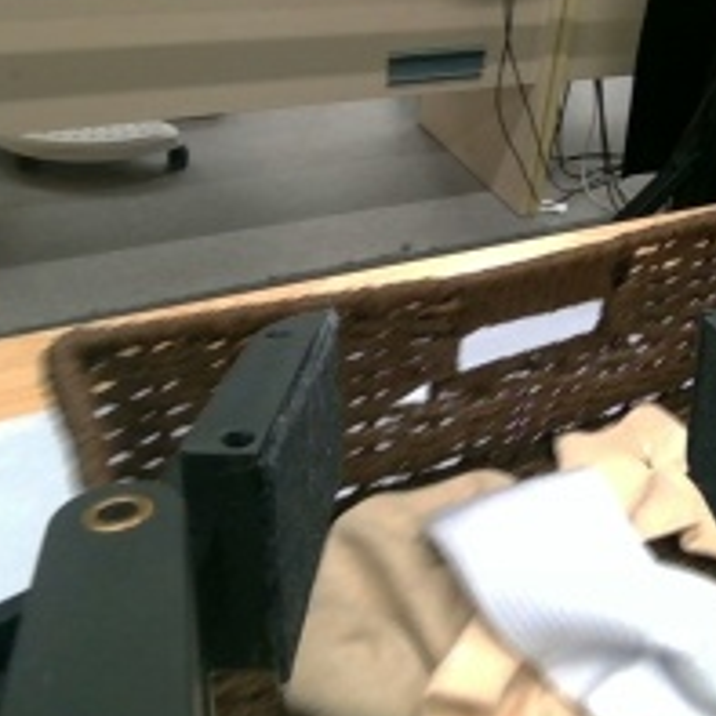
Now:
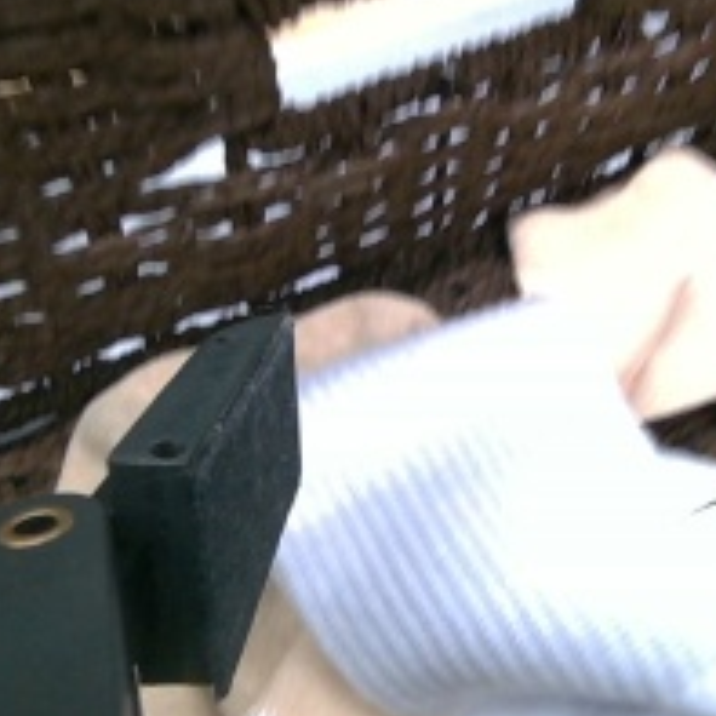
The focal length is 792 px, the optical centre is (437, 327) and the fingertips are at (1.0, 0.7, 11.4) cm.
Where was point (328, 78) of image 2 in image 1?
[480, 359]
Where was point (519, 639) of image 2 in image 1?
[577, 613]
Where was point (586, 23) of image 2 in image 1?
[600, 337]
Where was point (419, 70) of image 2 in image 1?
[521, 356]
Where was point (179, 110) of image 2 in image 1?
[414, 370]
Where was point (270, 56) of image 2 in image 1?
[458, 349]
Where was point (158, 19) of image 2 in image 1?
[421, 332]
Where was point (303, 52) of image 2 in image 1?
[471, 347]
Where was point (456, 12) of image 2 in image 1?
[540, 331]
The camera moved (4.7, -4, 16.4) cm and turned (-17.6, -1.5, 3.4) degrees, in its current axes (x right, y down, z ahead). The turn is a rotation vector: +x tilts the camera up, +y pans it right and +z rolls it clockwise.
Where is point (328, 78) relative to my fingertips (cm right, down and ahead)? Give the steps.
In image 1: (480, 359)
Lens distortion: small
With the camera's turn undone = (480, 359) rotated by (17.6, 1.5, -3.4) degrees = (497, 107)
Disparity in x = 497 − 328 = 169 px
Pixels from centre = 497 − 437 = 60 px
Depth = (focal length × move right − pixels from centre × move ahead) / disparity = (792 × 4.7 − 60 × 16.4) / 169 = (3722.4 − 984) / 169 = 2738.4 / 169 = 16.2 cm
Right of the camera = (x − centre x) × depth / focal length = (328 − 437) × 16.2 / 792 = -2.2 cm
Down from the camera = (y − centre y) × depth / focal length = (78 − 327) × 16.2 / 792 = -5.1 cm
Offset = (right, down, depth) − fingertips = (-2.2, -5.1, 16.2) − (1.0, 0.7, 11.4) = (-3.2, -5.8, 4.8) cm
If I closed now, would that point be between the fingertips? no
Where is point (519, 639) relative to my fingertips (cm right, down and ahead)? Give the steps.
In image 1: (577, 613)
Lens distortion: small
With the camera's turn undone = (577, 613) rotated by (17.6, 1.5, -3.4) degrees = (599, 350)
Disparity in y = 350 − 639 = -289 px
Pixels from centre = 350 − 327 = 23 px
Depth = (focal length × move down − pixels from centre × move ahead) / disparity = (792 × (-4) − 23 × 16.4) / (-289) = (-3168 − 377.2) / (-289) = -3545.2 / (-289) = 12.3 cm
Right of the camera = (x − centre x) × depth / focal length = (519 − 437) × 12.3 / 792 = 1.3 cm
Down from the camera = (y − centre y) × depth / focal length = (639 − 327) × 12.3 / 792 = 4.8 cm
Offset = (right, down, depth) − fingertips = (1.3, 4.8, 12.3) − (1.0, 0.7, 11.4) = (0.3, 4.1, 0.9) cm
If I closed now, would that point be between the fingertips? no
